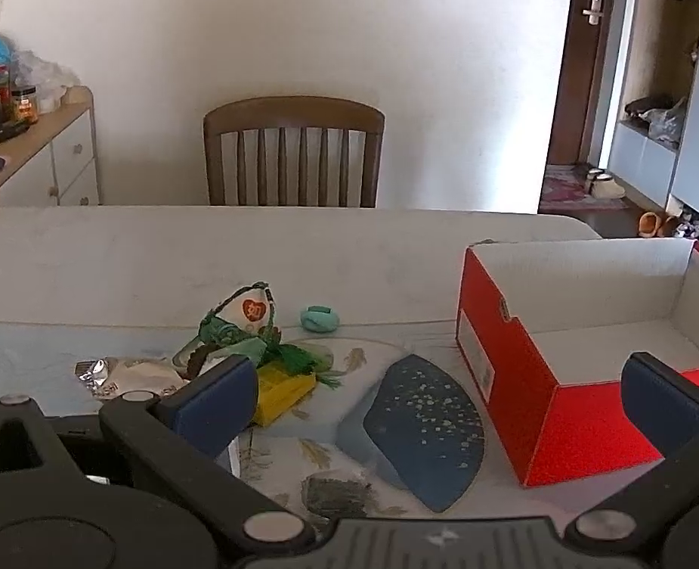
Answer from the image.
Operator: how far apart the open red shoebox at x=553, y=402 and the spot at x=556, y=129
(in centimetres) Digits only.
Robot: 317.5
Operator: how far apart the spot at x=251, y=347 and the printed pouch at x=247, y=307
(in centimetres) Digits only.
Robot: 5.0
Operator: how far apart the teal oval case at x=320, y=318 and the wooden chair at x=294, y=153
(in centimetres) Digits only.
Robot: 93.7
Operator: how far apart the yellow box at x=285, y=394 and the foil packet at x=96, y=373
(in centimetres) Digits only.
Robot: 16.2
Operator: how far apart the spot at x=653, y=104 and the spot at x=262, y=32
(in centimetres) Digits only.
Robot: 250.6
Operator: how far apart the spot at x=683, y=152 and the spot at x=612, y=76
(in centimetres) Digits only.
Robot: 74.2
